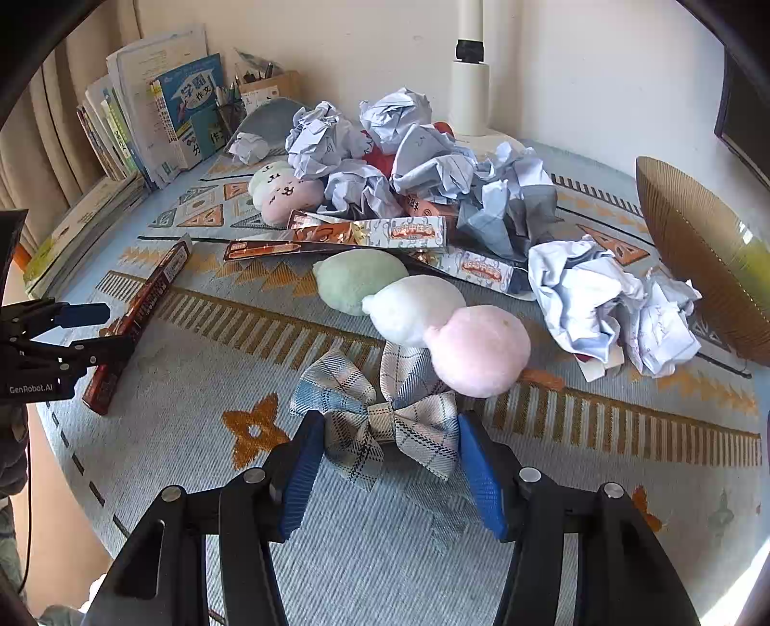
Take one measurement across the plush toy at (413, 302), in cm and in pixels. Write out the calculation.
Physical size: about 3.8 cm
Edge pixels: (381, 335), (438, 277)
Size in pixels = sqrt((438 - 381)^2 + (335 - 277)^2) = 81 px
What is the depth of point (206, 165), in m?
0.382
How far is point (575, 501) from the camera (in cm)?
6.2
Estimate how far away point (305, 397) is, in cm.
12.5
